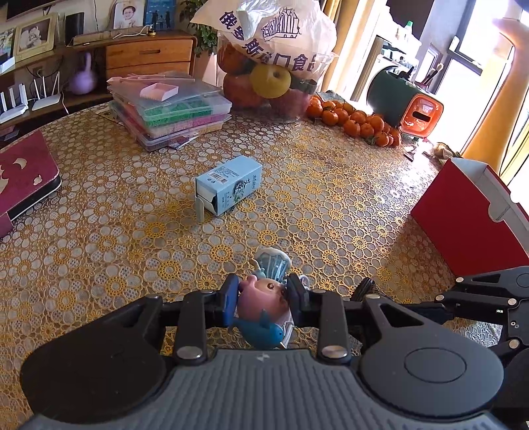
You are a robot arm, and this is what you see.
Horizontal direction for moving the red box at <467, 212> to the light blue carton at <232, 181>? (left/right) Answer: left
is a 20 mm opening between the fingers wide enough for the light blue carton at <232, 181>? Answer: no
